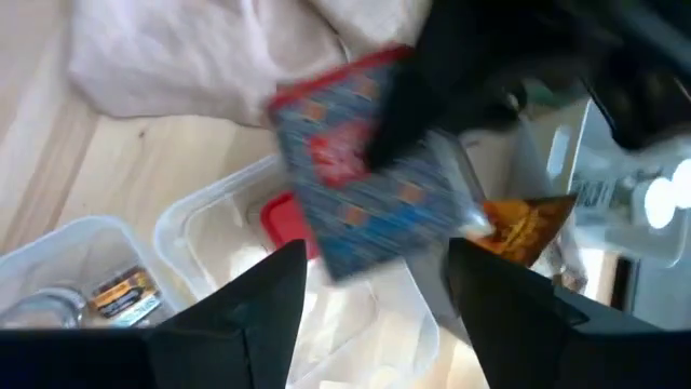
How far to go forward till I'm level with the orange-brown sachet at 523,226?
Still 16.4 cm.
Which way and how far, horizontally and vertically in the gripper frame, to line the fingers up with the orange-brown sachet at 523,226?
Go 13.7 cm right and 7.1 cm down.
